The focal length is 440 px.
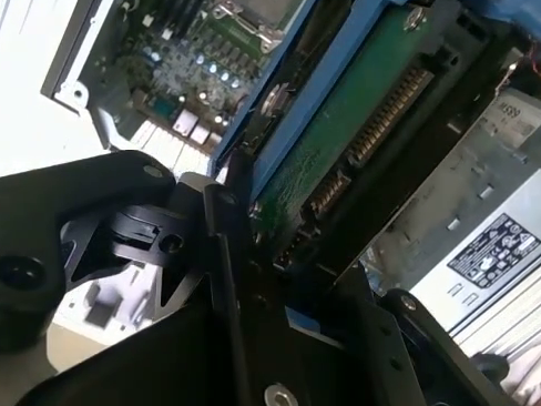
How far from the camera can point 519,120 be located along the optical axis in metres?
0.398

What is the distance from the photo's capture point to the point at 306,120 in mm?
129

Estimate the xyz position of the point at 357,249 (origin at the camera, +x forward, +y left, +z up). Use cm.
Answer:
(11.1, -2.2, -1.2)

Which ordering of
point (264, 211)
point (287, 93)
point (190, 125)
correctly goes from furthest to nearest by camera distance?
point (190, 125) → point (287, 93) → point (264, 211)

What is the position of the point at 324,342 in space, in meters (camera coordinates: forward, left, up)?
(0.097, -0.012, -0.031)

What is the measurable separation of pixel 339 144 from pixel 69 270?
2.69 inches

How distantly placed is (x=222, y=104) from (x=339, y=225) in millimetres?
382

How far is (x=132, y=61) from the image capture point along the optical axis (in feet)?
1.472

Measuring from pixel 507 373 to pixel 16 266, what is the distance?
771 mm

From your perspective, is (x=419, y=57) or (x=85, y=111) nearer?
(x=419, y=57)

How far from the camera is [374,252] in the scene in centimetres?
46.7

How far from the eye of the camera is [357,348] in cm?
9.4

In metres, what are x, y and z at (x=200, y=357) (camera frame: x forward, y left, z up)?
(0.076, 0.012, -0.027)

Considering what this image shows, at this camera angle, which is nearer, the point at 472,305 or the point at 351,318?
the point at 351,318

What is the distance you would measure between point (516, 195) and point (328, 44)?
0.922 feet

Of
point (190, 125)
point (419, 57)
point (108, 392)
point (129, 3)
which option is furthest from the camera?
point (190, 125)

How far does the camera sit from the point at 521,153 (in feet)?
1.213

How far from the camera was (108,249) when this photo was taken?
104mm

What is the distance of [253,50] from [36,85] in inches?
9.57

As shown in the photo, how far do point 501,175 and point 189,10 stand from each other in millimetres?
325

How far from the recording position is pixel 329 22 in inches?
6.05

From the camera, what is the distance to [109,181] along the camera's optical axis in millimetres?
98

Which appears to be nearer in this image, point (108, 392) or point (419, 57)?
point (108, 392)
